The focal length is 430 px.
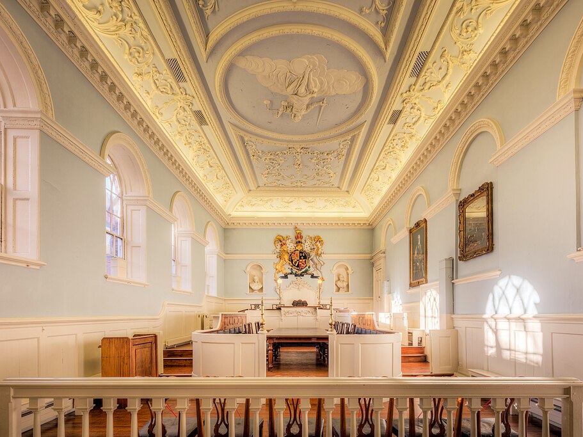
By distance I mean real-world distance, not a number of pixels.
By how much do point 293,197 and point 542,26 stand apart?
46.2ft

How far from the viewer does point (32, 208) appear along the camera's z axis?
17.6 feet

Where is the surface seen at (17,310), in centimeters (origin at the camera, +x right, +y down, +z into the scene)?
(-317, 107, 499)

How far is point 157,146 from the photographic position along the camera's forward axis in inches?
398

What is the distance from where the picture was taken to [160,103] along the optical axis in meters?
9.27

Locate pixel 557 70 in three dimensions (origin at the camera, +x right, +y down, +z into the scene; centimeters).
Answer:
(329, -183, 526)

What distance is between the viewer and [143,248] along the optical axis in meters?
9.33

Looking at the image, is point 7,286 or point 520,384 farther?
point 7,286

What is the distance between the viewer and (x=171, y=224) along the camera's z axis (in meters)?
11.6

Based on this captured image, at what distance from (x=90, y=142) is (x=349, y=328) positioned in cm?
616

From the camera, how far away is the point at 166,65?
26.0 feet

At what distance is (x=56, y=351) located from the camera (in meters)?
5.71

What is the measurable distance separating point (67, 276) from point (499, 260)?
6.61 m

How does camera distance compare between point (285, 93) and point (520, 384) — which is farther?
point (285, 93)

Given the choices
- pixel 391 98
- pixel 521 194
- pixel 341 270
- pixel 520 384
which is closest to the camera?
pixel 520 384

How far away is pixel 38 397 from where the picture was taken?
9.29 ft

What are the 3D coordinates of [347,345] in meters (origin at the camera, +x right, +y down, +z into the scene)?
(0.96, 2.19, 7.37)

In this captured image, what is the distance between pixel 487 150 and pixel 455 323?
3.52 meters

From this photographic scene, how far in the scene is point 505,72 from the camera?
263 inches

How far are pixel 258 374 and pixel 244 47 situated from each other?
5.93 meters

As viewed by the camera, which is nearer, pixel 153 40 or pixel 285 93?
pixel 153 40

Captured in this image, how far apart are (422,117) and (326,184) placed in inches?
309

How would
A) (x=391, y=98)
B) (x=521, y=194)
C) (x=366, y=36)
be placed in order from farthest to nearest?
(x=391, y=98)
(x=366, y=36)
(x=521, y=194)
